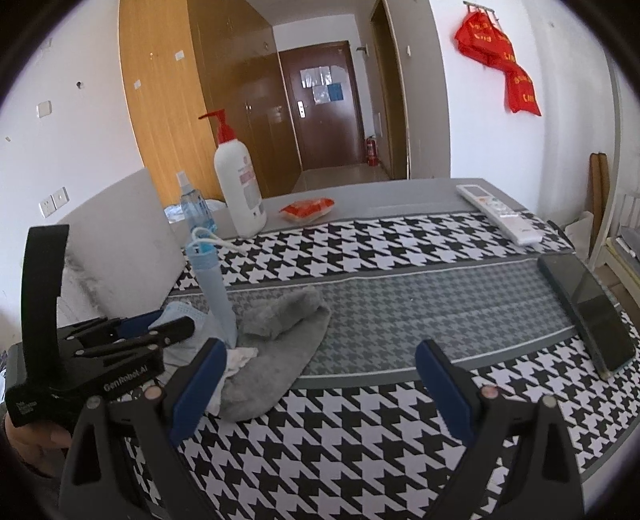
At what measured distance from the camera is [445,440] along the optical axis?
0.106 meters

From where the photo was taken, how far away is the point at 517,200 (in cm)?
109.9

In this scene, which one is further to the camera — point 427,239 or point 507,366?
point 427,239

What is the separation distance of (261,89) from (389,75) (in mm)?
1309

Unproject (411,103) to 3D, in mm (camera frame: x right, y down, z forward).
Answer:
(659, -1215, 1373)

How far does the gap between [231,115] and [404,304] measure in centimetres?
171.0

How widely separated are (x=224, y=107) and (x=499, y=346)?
5.682 feet

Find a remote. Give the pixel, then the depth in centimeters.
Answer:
[498, 218], 25.5 centimeters

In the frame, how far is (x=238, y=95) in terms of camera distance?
55.74 inches

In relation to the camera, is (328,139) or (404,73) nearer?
(404,73)

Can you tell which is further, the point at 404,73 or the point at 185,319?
the point at 404,73

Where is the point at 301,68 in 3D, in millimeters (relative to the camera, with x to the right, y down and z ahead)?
(-275, -2942, 2629)

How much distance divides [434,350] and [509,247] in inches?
9.45

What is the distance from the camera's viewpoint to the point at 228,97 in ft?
4.152

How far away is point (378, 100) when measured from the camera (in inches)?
93.10

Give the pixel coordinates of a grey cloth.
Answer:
(280,344)

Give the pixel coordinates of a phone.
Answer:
(584, 312)

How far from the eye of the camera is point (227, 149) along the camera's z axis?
28.7 cm

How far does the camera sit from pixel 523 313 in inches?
6.30

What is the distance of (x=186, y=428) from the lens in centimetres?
6.2
